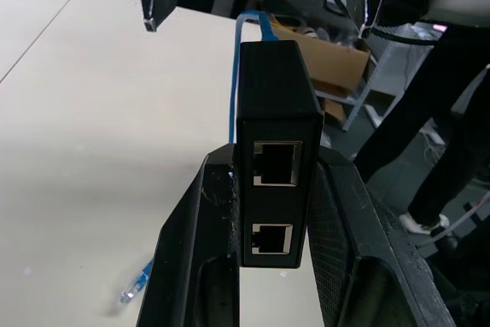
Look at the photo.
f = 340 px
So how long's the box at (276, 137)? Approximately 7.0 centimeters.
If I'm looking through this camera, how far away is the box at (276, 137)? Approximately 7.9 centimeters.
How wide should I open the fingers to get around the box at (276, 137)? Approximately 1.9 centimeters.
